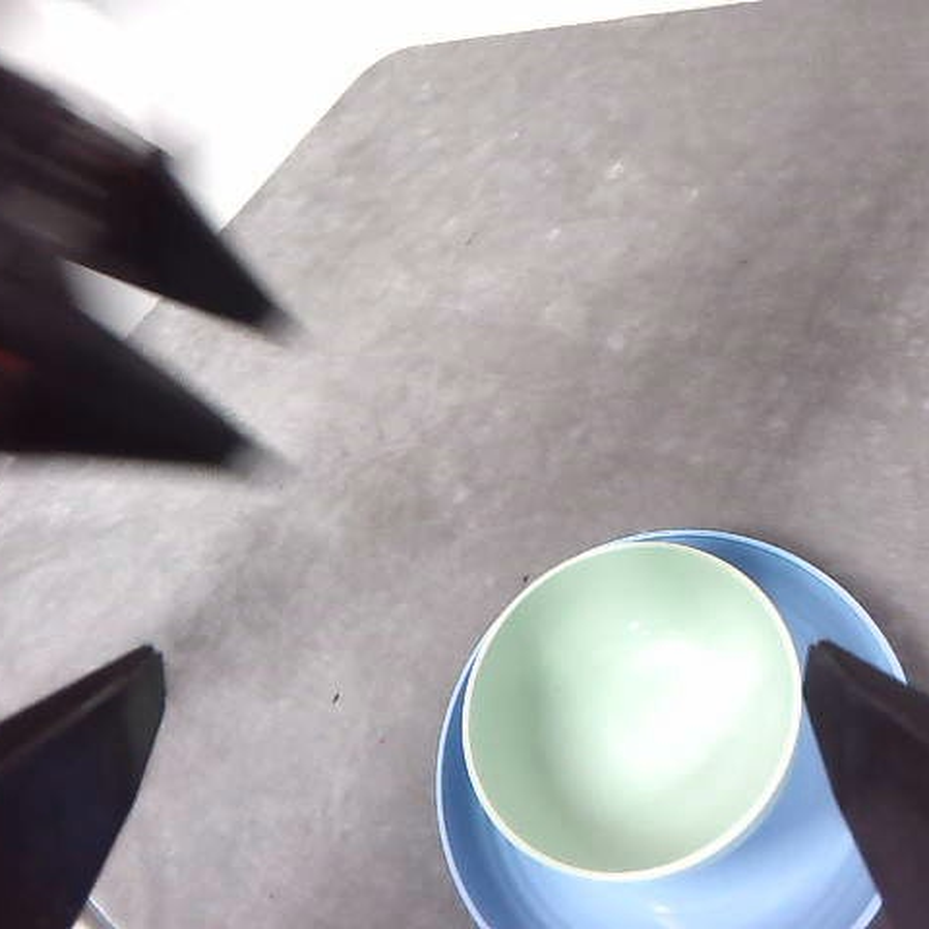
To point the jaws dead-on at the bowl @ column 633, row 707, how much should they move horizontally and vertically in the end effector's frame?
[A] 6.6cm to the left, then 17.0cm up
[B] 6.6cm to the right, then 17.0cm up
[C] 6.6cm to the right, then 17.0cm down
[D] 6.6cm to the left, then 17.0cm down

C

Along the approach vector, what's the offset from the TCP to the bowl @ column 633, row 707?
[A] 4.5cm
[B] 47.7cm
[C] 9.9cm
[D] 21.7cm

D

